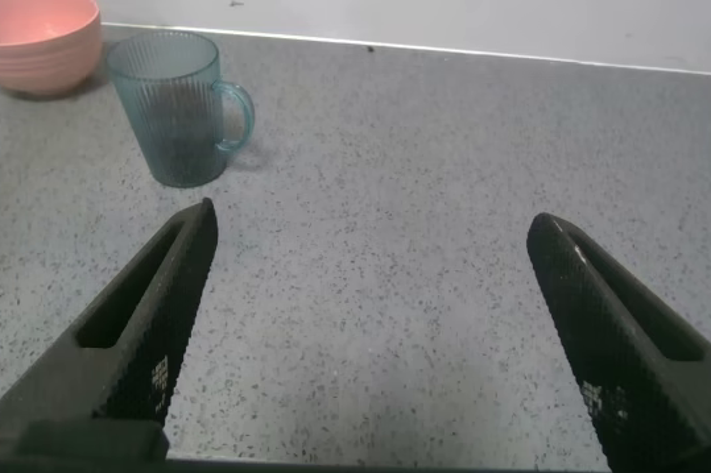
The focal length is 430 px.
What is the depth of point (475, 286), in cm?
32.8
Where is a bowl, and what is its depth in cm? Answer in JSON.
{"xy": [23, 48], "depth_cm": 40.5}
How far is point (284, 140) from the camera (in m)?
0.45
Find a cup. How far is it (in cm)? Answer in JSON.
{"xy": [177, 112], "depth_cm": 32.9}
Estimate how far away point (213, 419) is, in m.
0.25
